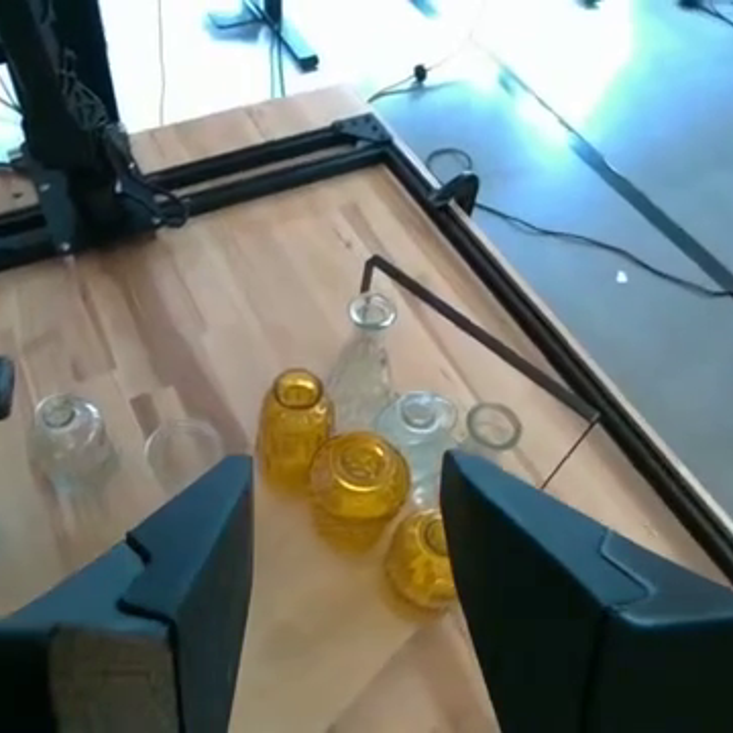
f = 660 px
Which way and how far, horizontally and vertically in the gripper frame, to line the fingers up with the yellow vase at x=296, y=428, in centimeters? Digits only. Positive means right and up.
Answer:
-0.5, -15.4
